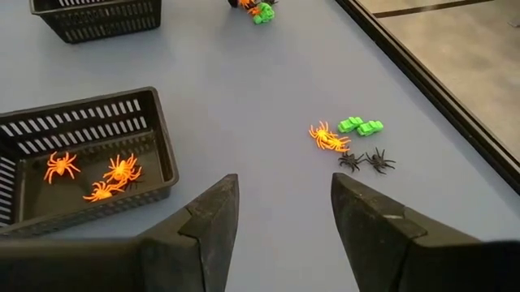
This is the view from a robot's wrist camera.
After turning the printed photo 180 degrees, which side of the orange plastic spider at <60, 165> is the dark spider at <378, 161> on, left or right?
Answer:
Left.
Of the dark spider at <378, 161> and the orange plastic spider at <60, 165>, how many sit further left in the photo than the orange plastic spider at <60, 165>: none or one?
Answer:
None.
